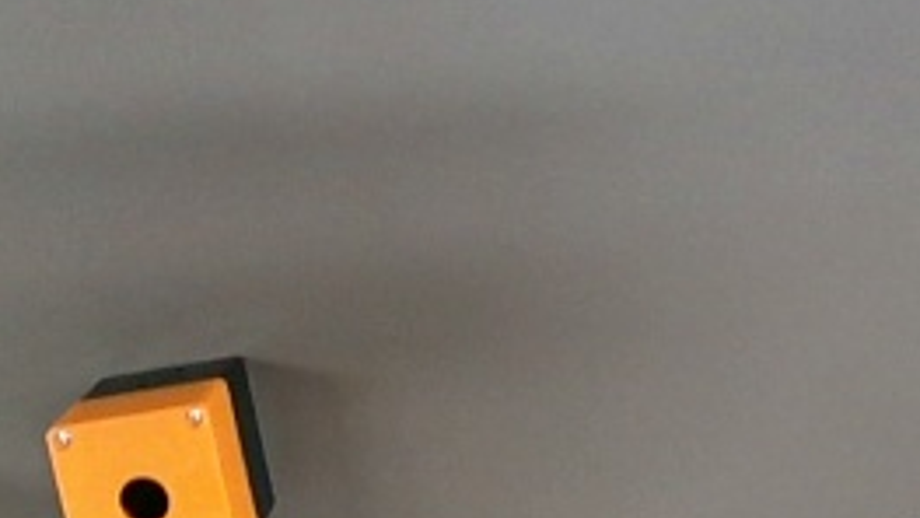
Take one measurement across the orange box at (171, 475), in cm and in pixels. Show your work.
Actual size: about 8.6 cm
Opposite edges: (61, 498), (260, 458)
Size in pixels = sqrt((260 - 61)^2 + (498 - 458)^2) = 203 px
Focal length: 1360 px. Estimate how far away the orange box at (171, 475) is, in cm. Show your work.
Depth = focal length * actual size / size in pixels = 1360 * 8.6 / 203 = 57.6 cm
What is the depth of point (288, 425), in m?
0.645
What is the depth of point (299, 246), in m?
0.634
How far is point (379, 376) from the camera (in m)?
0.642
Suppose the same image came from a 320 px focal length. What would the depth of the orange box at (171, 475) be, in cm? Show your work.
Depth = focal length * actual size / size in pixels = 320 * 8.6 / 203 = 13.6 cm
